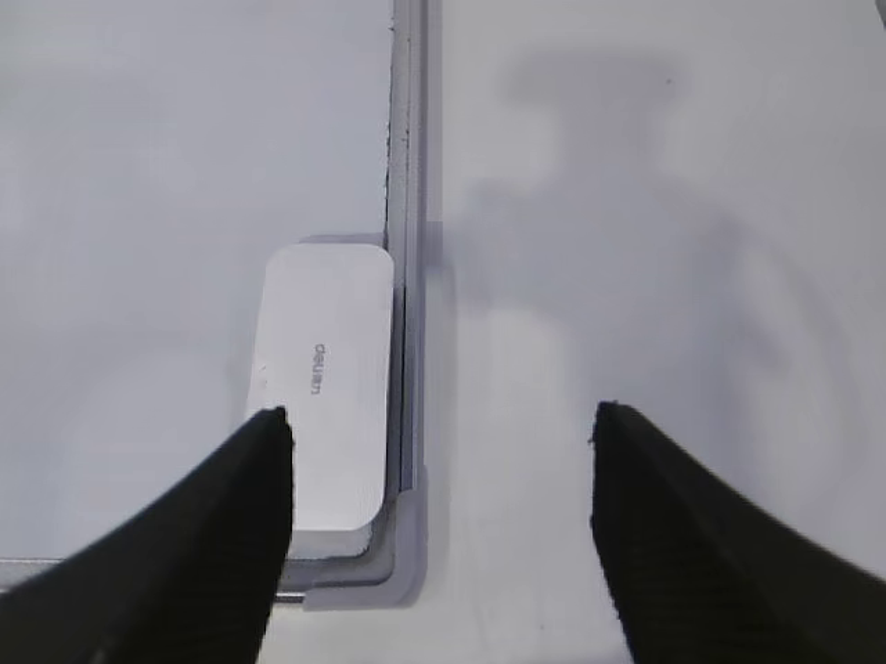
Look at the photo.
Does the end effector need a leftward or rightward shift to align with the eraser at pixel x=321, y=386?
left

What's the forward offset of the eraser at pixel x=321, y=386 from the fingertips along the tool axis, in cm? Roughly is fine.
16 cm

